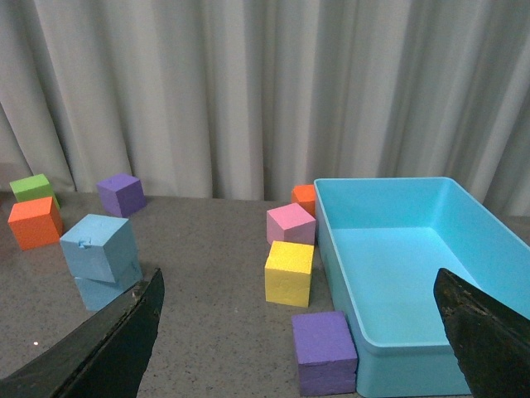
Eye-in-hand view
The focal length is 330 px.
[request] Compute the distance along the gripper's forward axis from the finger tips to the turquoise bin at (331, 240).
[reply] approximately 256 millimetres
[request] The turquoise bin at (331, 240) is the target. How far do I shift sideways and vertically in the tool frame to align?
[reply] right by 73 millimetres / down by 176 millimetres
